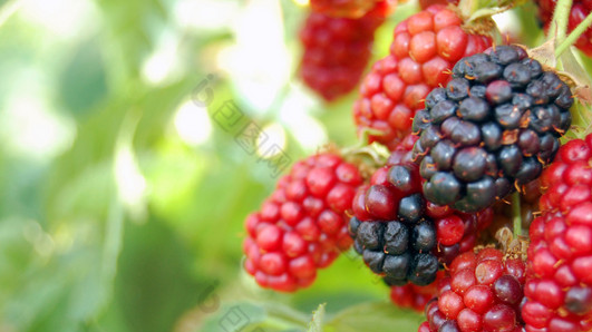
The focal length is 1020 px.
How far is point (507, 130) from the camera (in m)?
0.130
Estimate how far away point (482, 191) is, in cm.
12.9
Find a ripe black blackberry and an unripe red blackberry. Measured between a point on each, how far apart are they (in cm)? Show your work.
Ripe black blackberry: at (489, 128), depth ~ 13.0 cm
Unripe red blackberry: at (589, 238), depth ~ 12.4 cm
Difference across the image ~ 1.8 cm
Depth difference = 13.0 - 12.4 = 0.6 cm
Straight-line distance = sqrt(difference across the image**2 + depth difference**2) = sqrt(1.8**2 + 0.6**2) = 1.9 cm
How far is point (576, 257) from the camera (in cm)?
12.5
